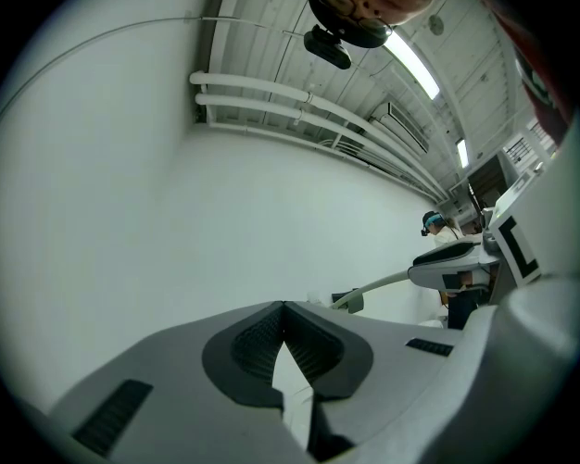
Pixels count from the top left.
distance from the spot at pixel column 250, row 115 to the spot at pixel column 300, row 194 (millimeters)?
1130

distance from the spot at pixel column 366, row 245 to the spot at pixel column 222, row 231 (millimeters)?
1058

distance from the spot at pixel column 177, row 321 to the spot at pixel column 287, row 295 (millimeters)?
548

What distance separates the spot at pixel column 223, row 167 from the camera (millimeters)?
887

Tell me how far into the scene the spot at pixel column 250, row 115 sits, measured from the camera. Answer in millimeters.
1227

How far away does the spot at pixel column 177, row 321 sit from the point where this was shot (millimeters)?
453

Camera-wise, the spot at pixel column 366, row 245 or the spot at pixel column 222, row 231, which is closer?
spot at pixel column 222, row 231

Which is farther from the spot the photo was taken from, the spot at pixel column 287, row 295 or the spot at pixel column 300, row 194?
spot at pixel column 300, row 194

